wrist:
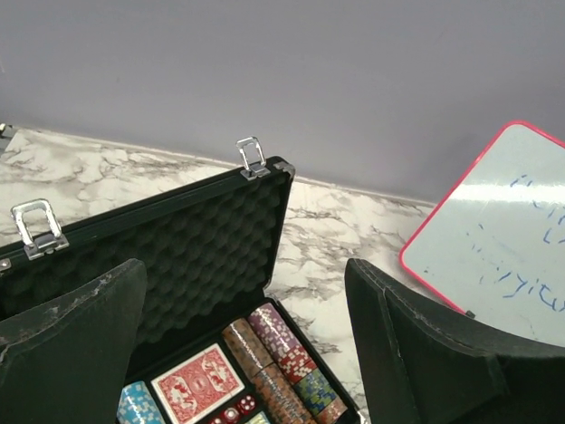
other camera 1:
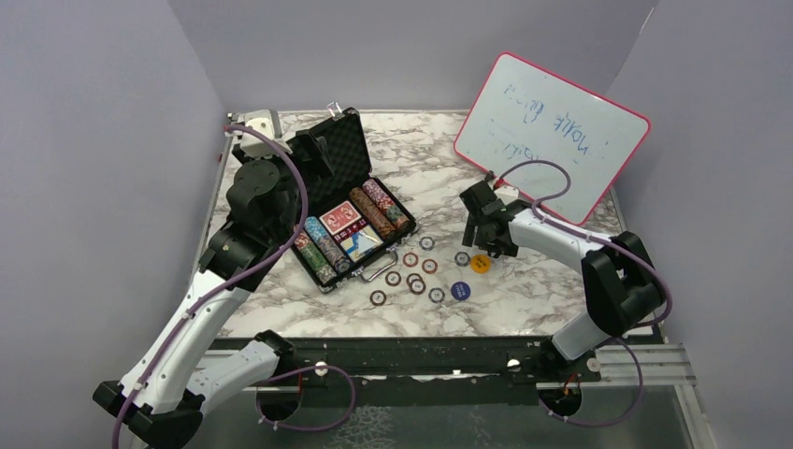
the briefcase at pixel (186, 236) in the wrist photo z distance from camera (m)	0.39
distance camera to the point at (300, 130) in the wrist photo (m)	0.69
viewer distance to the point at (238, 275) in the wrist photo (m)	0.50
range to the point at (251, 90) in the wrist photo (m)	0.63
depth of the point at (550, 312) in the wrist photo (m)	0.60
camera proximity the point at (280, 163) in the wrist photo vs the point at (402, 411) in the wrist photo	point at (402, 411) in the wrist photo
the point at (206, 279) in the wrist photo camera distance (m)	0.45
